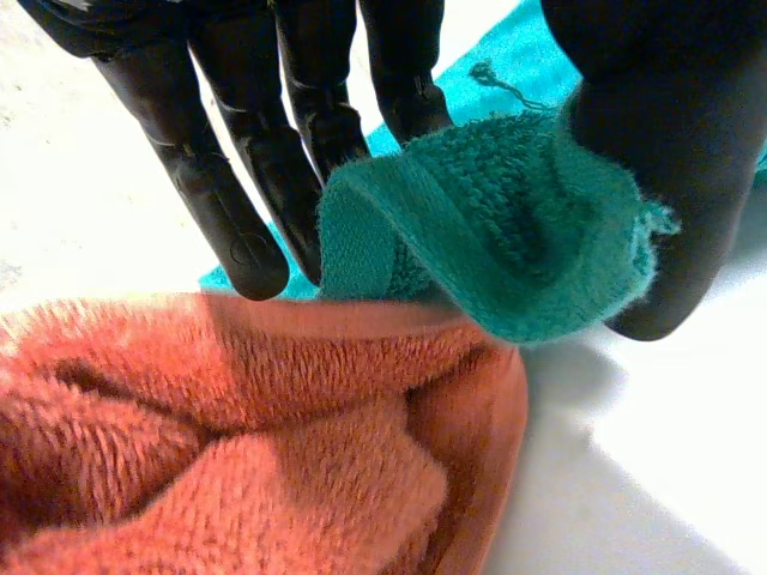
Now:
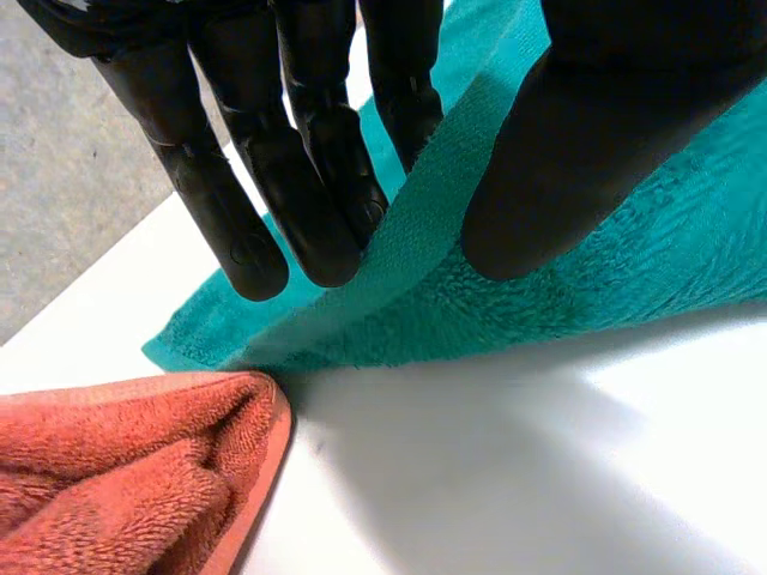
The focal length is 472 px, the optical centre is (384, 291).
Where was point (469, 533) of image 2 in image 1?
out of view
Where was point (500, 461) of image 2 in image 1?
out of view
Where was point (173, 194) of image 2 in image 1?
hidden
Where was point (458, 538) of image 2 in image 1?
out of view
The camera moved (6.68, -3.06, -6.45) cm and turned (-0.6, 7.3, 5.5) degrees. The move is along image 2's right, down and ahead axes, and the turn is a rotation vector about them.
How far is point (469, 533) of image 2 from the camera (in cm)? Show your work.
Same point in image 1: out of view, so can't triangulate
Depth ≈ 14.4 cm
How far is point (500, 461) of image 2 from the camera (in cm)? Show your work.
Same point in image 1: out of view, so can't triangulate
Depth ≈ 15.4 cm
